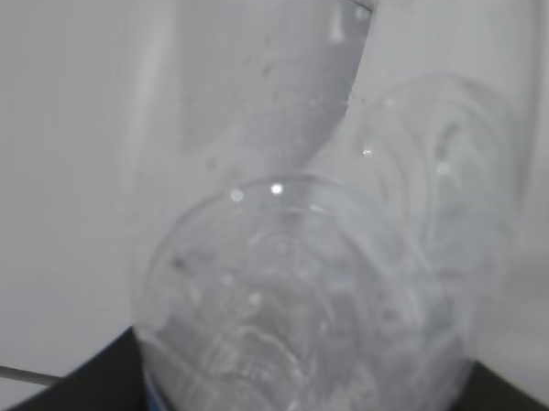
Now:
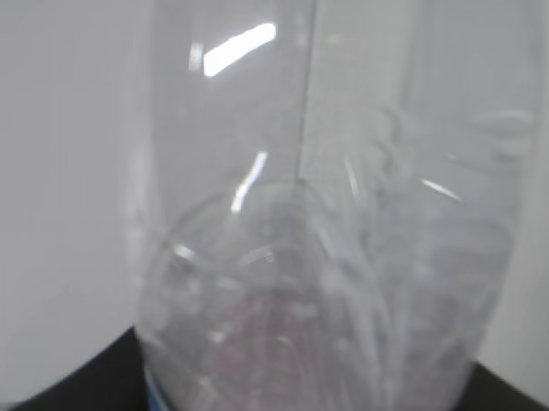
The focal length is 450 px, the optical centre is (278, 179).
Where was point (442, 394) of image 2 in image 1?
on the gripper
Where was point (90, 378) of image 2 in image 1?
on the gripper
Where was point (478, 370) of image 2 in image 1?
on the gripper
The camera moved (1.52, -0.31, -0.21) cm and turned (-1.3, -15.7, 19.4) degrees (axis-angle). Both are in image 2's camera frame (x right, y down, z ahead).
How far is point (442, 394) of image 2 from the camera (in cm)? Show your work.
Match in image 1: it moves with the camera, so can't triangulate
Depth by eye ≈ 7.2 cm
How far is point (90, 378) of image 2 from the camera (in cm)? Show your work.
Match in image 1: it moves with the camera, so can't triangulate
Depth by eye ≈ 7.3 cm
